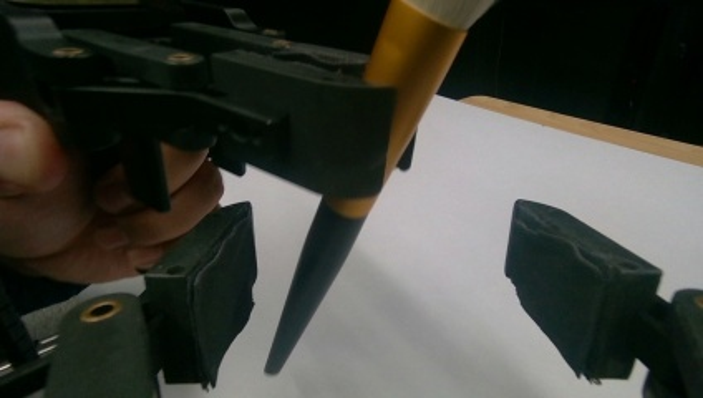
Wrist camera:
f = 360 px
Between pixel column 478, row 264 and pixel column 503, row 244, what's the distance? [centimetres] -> It's about 2.9 cm.
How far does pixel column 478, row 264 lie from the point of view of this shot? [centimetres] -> Somewhere near 24.4 cm.
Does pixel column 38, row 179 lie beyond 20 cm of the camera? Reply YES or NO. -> NO
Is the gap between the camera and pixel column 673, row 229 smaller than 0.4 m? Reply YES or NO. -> YES
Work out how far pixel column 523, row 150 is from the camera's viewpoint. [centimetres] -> Maybe 38.3 cm.
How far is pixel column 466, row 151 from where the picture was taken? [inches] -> Close to 15.5 in.
